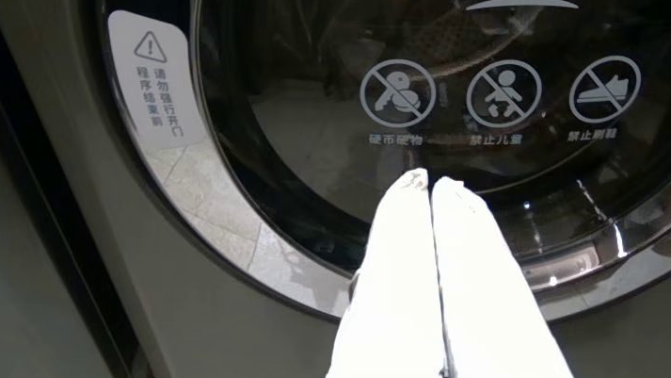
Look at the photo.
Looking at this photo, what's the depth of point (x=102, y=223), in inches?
20.6
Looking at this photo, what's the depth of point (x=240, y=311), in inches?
22.7
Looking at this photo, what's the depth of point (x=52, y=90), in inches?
17.3
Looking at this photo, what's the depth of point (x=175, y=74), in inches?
16.2
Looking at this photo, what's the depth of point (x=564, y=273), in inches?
21.2
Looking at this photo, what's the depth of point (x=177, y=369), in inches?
25.7
